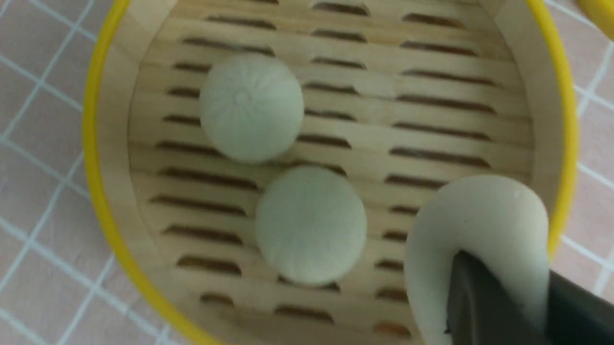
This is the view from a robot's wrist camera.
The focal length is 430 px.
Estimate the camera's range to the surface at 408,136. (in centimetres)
I'd say 23 centimetres.

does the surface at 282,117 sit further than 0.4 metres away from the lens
no

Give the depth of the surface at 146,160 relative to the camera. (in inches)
The depth is 9 inches.

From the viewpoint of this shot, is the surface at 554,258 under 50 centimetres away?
yes

